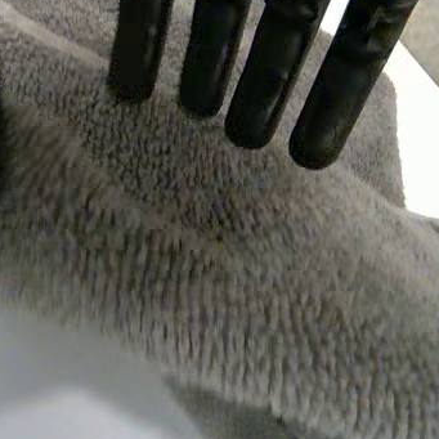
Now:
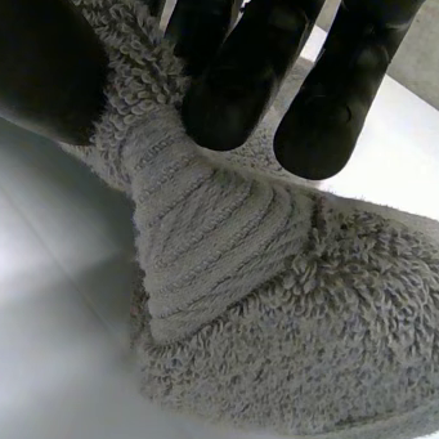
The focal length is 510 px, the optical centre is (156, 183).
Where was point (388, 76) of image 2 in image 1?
out of view
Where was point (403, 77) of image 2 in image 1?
out of view
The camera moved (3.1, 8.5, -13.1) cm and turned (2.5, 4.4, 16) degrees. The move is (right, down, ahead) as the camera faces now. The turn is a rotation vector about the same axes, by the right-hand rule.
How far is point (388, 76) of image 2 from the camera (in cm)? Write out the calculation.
Match in image 1: out of view, so can't triangulate
Estimated depth ~ 60.4 cm
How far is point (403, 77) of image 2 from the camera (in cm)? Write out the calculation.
Match in image 1: out of view, so can't triangulate
Estimated depth ~ 59.8 cm
